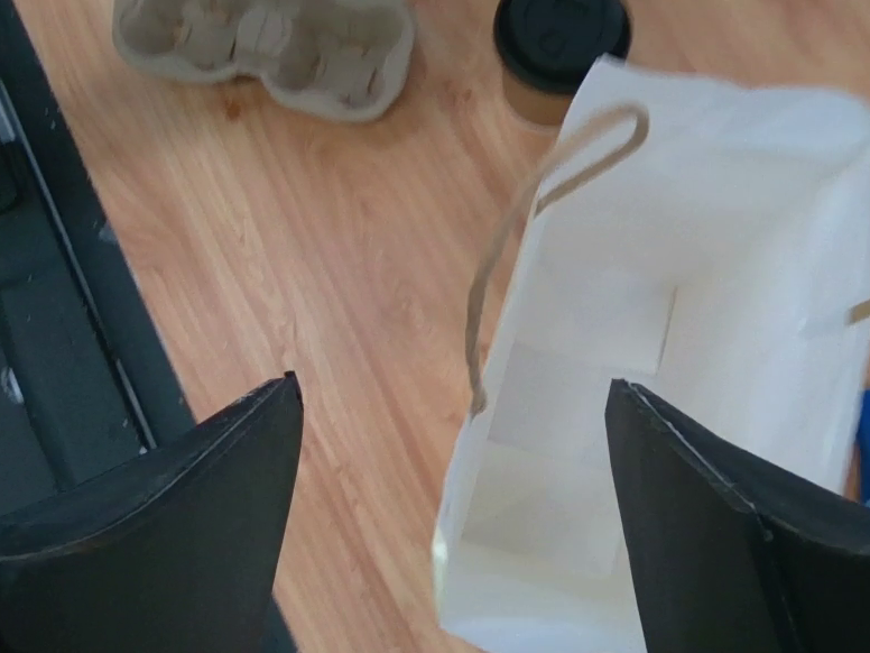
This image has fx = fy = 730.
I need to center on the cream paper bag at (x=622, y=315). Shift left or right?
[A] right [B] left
A
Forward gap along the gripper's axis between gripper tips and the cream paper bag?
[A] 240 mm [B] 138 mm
A
